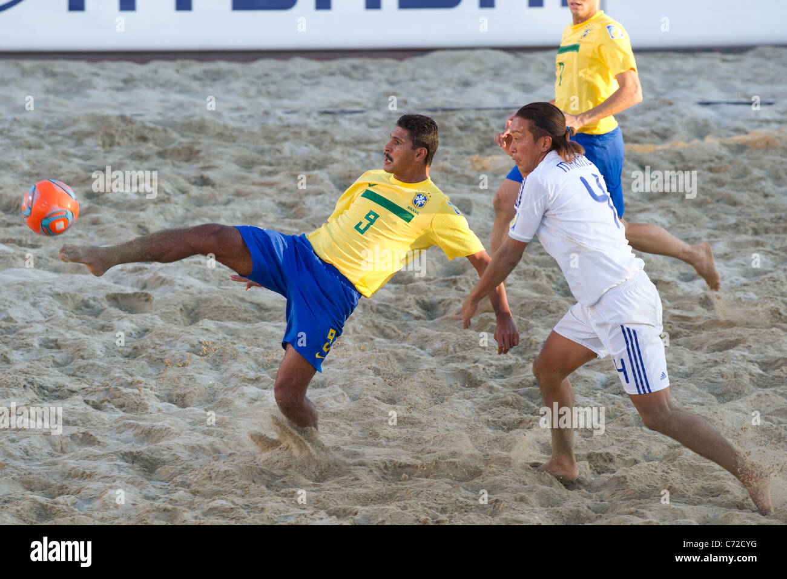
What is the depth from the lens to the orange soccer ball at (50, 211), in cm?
717.2
